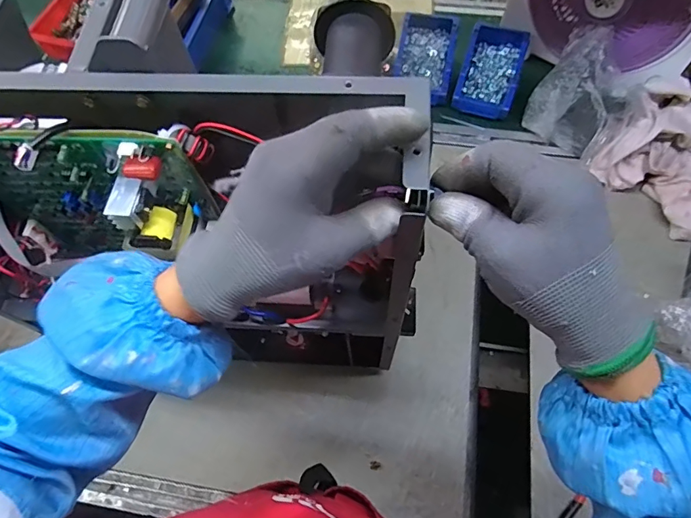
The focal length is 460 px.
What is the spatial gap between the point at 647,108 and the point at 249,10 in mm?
814

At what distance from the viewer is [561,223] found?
22.3 centimetres

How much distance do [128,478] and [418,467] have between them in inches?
15.34

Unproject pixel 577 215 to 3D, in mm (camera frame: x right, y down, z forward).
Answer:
(111, -21, 222)

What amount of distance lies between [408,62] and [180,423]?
2.379 ft

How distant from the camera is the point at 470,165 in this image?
0.25m

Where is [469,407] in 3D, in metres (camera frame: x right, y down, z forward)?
(0.173, 0.208, 0.646)

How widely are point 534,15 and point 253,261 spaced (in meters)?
0.90

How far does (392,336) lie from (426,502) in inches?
10.19

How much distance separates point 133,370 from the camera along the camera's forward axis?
0.837 ft

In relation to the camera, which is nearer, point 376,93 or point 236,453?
point 376,93

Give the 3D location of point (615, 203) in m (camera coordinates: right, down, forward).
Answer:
(0.469, -0.097, 0.802)

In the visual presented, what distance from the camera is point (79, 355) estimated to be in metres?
0.26

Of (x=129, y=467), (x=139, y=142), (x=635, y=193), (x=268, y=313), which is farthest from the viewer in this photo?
(x=635, y=193)

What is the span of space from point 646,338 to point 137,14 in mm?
358

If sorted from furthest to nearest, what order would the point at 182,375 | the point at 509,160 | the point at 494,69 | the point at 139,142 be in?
the point at 494,69, the point at 139,142, the point at 182,375, the point at 509,160

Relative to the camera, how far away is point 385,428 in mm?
634

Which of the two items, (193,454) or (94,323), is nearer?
(94,323)

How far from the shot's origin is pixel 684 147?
29.50 inches

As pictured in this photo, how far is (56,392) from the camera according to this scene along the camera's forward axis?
260 mm

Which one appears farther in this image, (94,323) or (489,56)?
(489,56)

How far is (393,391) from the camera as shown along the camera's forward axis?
65.5 centimetres

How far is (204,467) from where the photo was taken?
62.2 centimetres
